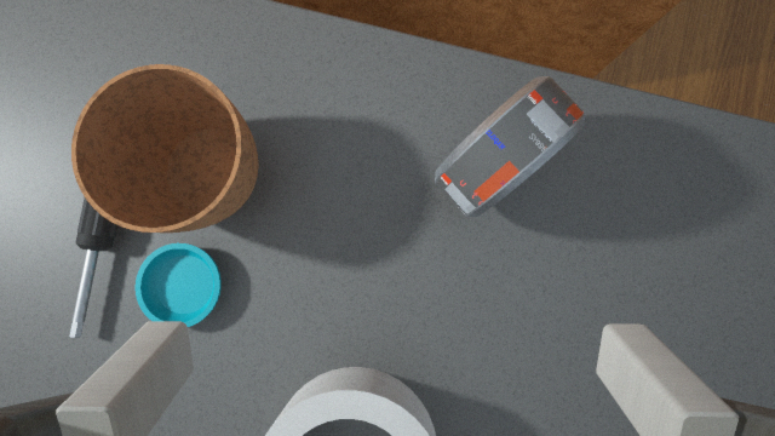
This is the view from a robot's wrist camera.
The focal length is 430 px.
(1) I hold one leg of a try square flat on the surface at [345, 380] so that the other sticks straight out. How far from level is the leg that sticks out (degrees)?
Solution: 0
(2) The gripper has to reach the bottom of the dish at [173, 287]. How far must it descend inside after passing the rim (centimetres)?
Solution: 0.9
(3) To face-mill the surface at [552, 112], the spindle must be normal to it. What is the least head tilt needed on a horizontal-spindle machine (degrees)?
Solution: 68
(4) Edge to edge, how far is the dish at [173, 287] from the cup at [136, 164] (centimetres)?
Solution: 1.3
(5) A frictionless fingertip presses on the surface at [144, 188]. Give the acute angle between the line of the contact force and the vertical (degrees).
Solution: 74
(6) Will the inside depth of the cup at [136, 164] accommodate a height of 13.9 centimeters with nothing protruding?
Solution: no
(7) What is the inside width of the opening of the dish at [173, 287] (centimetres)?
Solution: 4.7
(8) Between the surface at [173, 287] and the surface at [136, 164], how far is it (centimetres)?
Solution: 8.2
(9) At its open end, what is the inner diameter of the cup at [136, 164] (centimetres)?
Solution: 8.4
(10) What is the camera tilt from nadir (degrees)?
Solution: 5
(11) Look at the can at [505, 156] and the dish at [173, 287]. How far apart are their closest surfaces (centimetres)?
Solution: 14.8
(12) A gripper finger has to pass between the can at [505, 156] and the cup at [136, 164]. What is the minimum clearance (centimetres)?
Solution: 10.4
